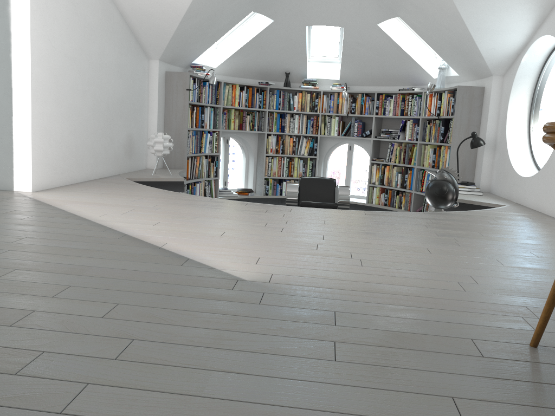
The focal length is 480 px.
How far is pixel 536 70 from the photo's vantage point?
556 cm

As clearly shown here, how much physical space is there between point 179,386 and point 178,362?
0.13 metres

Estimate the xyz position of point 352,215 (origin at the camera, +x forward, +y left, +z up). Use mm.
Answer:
(3878, -601, -180)

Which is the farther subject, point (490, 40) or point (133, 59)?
point (133, 59)

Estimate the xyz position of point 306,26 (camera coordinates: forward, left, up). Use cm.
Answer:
(732, -44, 255)

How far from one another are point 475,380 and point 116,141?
16.7 feet

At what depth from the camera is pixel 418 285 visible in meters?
2.18

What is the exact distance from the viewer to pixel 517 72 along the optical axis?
560 centimetres

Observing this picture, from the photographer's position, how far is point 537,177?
4.84 metres

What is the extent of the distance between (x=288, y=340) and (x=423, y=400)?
455mm

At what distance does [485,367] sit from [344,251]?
132 centimetres

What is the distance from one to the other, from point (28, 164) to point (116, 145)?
163cm

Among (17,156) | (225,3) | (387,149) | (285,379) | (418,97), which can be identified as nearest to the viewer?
(285,379)

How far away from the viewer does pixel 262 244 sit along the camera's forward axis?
277cm

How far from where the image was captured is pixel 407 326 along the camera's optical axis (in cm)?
169

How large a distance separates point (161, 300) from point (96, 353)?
1.46ft

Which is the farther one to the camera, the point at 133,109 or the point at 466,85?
the point at 466,85

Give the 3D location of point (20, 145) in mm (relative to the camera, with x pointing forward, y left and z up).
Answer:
(4055, 2170, 407)

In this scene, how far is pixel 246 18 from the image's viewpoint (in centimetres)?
728

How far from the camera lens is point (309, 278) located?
7.14 ft

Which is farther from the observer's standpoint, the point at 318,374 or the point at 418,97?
the point at 418,97

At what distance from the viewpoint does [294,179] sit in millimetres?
8702

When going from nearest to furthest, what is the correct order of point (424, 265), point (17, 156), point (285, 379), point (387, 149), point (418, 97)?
point (285, 379) → point (424, 265) → point (17, 156) → point (418, 97) → point (387, 149)
